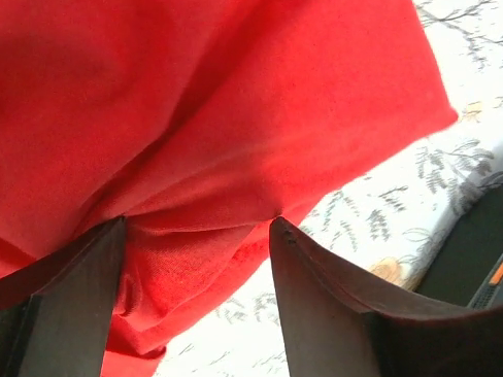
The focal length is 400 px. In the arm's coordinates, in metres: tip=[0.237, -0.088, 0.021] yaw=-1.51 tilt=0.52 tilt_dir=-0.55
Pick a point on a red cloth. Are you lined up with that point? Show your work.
Red cloth: pixel (189, 79)
Where the gripper would land: (194, 225)
Error right in the picture ≈ -0.001 m
Error up in the picture ≈ 0.053 m
Picture right, in the arm's axes = (cos(yaw), sin(yaw)) = (cos(-1.51), sin(-1.51)) = (0.061, -0.998)
Picture up, in the arm's axes = (-sin(yaw), cos(yaw)) = (0.998, 0.061)
Move = error right × picture right + error up × picture up = -0.001 × (0.061, -0.998) + 0.053 × (0.998, 0.061) = (0.053, 0.004) m
Target = tip + move = (0.237, -0.088) + (0.053, 0.004) = (0.290, -0.084) m
Length of the move = √(0.053² + 0.004²) = 0.053 m
Lined up (within 0.02 m)? 0.053 ≥ 0.02, so no
